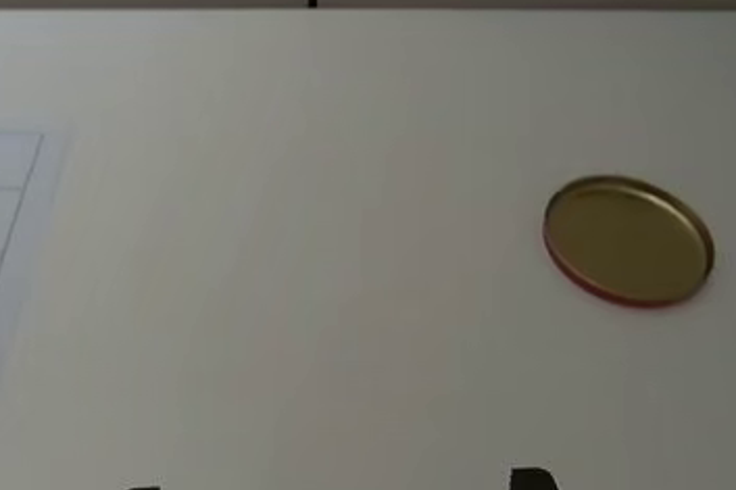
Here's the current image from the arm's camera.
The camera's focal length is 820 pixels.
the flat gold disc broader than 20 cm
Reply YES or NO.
NO.
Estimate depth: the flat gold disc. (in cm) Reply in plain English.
Relative to the camera, the flat gold disc sits at a depth of 33.1 cm.
